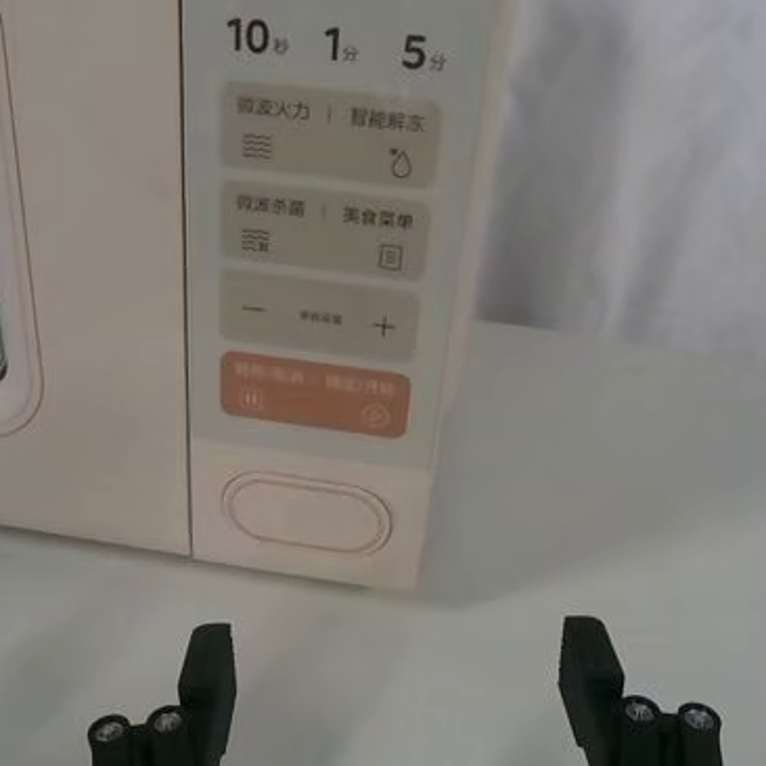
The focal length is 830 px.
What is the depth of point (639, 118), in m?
0.542
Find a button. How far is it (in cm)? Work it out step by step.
Position in the image: (283, 511)
Opposite edges: (222, 501), (390, 525)
Size in the image = √((390 − 222)² + (525 − 501)²) = 170 px
Actual size ≈ 5.7 cm
Depth = focal length × actual size ÷ size in the image = 830 × 5.7 ÷ 170 = 27.8 cm
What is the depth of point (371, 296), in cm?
23.7
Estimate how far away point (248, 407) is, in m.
0.260
